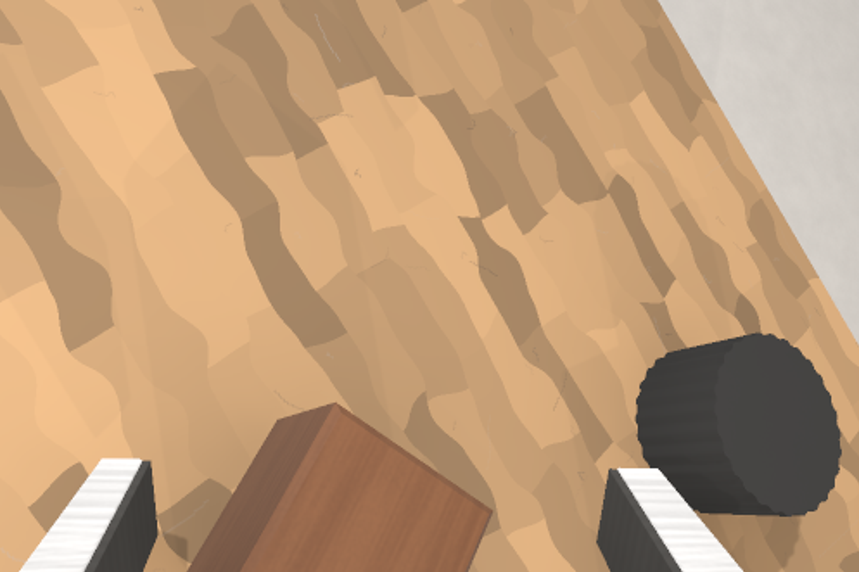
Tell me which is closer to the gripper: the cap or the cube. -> The cube.
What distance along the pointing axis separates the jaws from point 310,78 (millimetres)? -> 75 mm.
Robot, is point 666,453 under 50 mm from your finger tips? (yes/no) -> No.
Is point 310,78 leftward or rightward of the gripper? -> Left.
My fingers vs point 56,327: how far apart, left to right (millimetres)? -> Left by 59 mm.
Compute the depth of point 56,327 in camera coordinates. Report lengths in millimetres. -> 126 mm.
